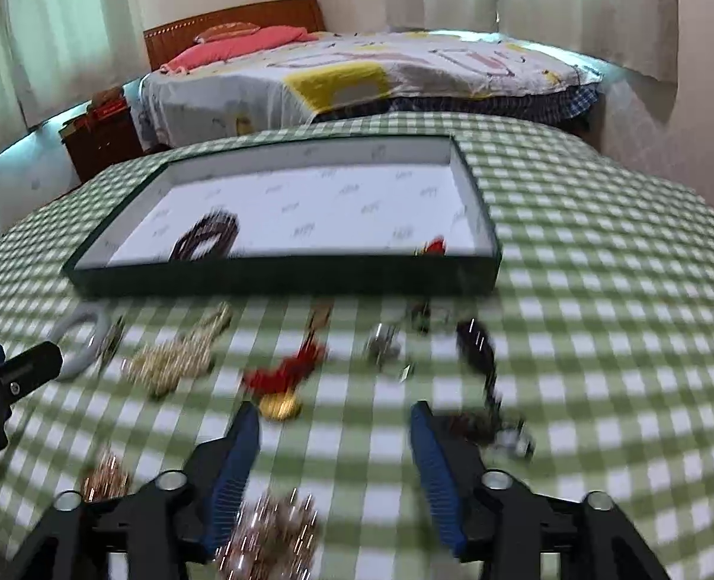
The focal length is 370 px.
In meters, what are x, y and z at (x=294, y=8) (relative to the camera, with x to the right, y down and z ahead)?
(-0.433, -2.199, 2.181)

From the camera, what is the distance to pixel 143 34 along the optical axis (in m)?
1.615

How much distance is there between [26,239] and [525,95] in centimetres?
127.8

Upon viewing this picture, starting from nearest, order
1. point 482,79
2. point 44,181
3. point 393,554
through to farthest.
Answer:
point 393,554, point 482,79, point 44,181

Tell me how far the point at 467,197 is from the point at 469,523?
25.8cm

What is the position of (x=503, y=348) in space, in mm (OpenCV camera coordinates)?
(81, 31, 188)

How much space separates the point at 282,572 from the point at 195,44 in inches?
108.69

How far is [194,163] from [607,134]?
1705 mm

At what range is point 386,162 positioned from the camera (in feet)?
1.207

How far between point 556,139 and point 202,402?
60.0cm

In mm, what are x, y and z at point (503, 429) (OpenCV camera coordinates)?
(68, 62, 148)

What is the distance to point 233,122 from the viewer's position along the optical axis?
801 millimetres

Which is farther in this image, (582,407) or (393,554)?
(582,407)

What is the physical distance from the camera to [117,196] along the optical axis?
421mm

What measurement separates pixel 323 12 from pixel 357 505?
10.372 feet

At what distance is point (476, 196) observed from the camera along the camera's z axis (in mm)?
253

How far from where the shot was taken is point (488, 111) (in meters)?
0.873

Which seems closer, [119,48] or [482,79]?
[482,79]

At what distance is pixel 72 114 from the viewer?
63.93 inches

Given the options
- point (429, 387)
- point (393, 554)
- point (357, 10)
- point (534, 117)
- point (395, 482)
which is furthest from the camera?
point (357, 10)

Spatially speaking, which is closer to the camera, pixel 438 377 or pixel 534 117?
pixel 438 377

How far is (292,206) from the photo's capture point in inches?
12.47

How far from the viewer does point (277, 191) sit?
34.3 centimetres
